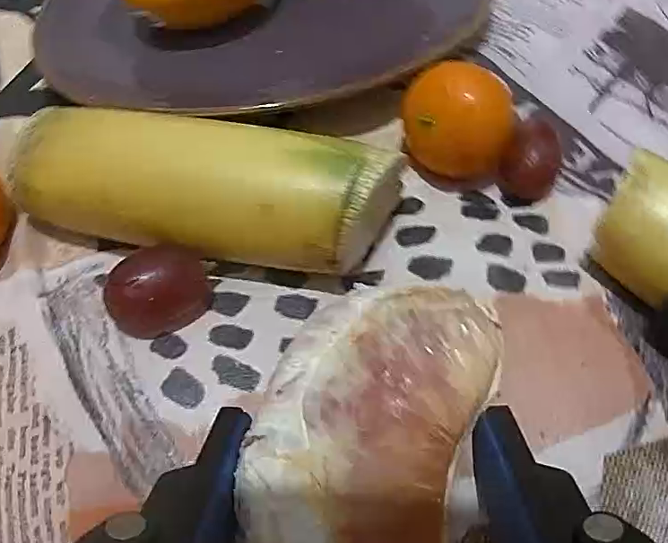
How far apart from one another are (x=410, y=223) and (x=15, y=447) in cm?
12.4

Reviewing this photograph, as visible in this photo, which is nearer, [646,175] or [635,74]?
[646,175]

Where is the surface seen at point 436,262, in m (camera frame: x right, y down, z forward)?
(0.027, -0.002, 0.146)

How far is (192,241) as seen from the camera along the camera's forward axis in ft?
0.452

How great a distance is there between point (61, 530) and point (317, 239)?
3.68 inches

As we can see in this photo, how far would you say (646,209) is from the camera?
12.1 cm

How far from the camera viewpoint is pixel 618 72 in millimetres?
194

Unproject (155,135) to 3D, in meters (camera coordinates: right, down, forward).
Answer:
(-0.048, -0.036, 0.139)

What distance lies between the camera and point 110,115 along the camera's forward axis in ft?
0.479

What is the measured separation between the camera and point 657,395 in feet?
0.390

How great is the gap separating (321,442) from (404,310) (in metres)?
0.037

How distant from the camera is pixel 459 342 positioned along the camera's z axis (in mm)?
122

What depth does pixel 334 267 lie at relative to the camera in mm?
134

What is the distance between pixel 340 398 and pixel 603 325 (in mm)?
74

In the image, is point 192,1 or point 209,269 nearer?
point 209,269

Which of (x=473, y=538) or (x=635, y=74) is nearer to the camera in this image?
(x=473, y=538)

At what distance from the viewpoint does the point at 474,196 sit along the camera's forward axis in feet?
0.521

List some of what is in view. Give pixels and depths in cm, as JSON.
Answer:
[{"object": "purple plate", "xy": [432, 9], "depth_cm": 19.7}, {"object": "wrapped pomelo segment", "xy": [378, 422], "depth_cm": 10.6}]
